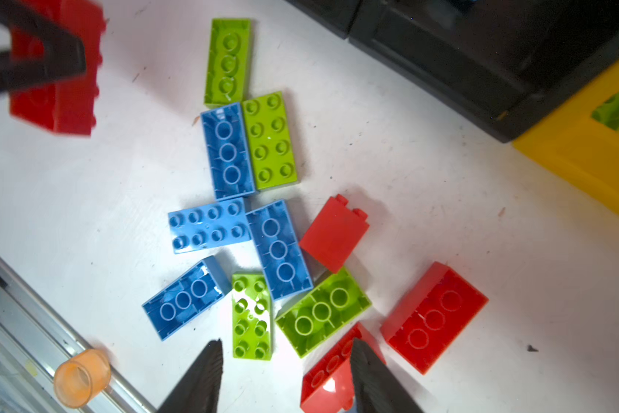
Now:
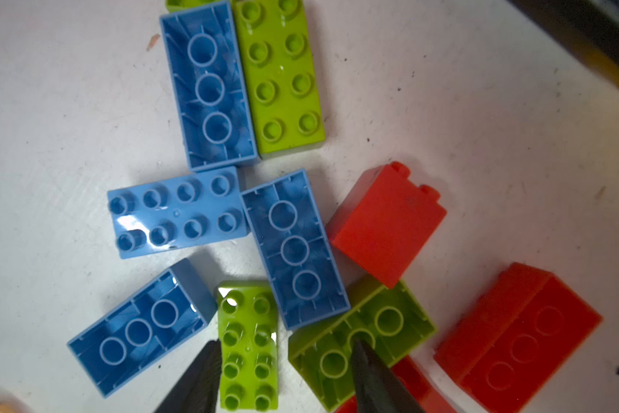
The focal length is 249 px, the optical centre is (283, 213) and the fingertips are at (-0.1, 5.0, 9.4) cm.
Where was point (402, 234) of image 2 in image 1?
[341, 239]
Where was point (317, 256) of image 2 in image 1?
[293, 253]
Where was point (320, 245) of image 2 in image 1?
[294, 247]
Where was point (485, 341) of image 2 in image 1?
[406, 314]
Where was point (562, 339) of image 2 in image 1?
[460, 314]
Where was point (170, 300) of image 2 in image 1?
[202, 280]
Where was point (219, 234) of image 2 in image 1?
[232, 239]
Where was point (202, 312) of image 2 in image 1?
[222, 289]
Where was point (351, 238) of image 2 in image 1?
[309, 241]
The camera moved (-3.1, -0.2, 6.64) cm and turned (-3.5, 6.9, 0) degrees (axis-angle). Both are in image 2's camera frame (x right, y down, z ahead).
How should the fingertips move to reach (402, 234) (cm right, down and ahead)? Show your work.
Match in image 1: (341, 239)
Lens distortion: small
With the camera's turn undone = (341, 239) rotated by (3.5, -6.9, 0) degrees = (310, 223)
Parallax in x = 310 - 402 = -92 px
Pixels from centre = 310 - 283 = 27 px
Depth = (focal length * move right - pixels from centre * move ahead) / parallax = (249 * (-3.1) - 27 * 6.64) / (-92) = (-771.9 - 179.28) / (-92) = -951.18 / (-92) = 10.3 cm
Right of the camera = (x - centre x) * depth / focal length = (402 - 283) * 10.3 / 249 = 4.9 cm
Down from the camera = (y - centre y) * depth / focal length = (234 - 213) * 10.3 / 249 = 0.9 cm
From the fingertips = (right, down, depth) - fingertips = (4.9, 0.9, 10.3) - (-0.1, 5.0, 9.4) = (5.0, -4.1, 0.9) cm
Between the fingers? no
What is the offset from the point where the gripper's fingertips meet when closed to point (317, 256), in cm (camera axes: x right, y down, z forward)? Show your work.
Match in image 1: (293, 253)
Lens distortion: small
With the camera's turn undone = (293, 253) rotated by (3.5, -6.9, 0) degrees = (263, 238)
Parallax in x = 263 - 317 = -54 px
Pixels from centre = 263 - 283 = -20 px
Depth = (focal length * move right - pixels from centre * move ahead) / parallax = (249 * (-3.1) - (-20) * 6.64) / (-54) = (-771.9 - (-132.8)) / (-54) = -639.1 / (-54) = 11.8 cm
Right of the camera = (x - centre x) * depth / focal length = (317 - 283) * 11.8 / 249 = 1.6 cm
Down from the camera = (y - centre y) * depth / focal length = (256 - 213) * 11.8 / 249 = 2.0 cm
From the fingertips = (right, down, depth) - fingertips = (1.6, 2.0, 11.8) - (-0.1, 5.0, 9.4) = (1.7, -3.0, 2.4) cm
Between the fingers? no
